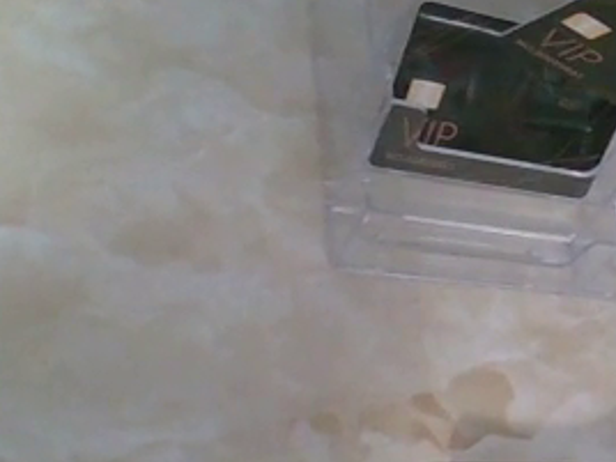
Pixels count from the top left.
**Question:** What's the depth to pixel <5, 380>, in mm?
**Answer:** About 249 millimetres.

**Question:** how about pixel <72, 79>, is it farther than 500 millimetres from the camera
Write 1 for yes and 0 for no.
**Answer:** 0

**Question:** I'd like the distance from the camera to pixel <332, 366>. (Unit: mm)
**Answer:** About 284 millimetres.

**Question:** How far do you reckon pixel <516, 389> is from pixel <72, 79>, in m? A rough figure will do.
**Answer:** About 0.18 metres.

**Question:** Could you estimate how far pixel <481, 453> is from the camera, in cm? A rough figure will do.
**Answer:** About 29 centimetres.

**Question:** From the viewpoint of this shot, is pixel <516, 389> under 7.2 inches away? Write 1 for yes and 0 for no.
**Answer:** 0

